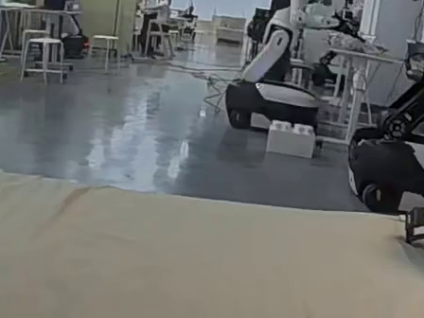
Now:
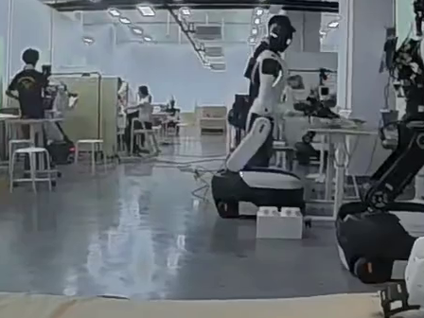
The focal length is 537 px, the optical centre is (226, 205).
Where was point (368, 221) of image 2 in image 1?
[383, 149]
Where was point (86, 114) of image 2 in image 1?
[104, 10]
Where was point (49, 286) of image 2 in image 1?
[55, 175]
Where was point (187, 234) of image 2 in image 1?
[194, 139]
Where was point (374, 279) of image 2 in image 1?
[383, 207]
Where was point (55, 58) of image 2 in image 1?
out of view
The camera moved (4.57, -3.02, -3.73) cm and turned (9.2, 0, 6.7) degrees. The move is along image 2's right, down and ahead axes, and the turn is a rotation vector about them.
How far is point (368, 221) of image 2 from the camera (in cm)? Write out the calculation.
In image 1: (383, 149)
Lens distortion: too large to triangulate
Estimated depth ≈ 261.2 cm
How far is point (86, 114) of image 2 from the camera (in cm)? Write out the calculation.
In image 1: (104, 10)
Lens distortion: too large to triangulate
Estimated depth ≈ 662.6 cm
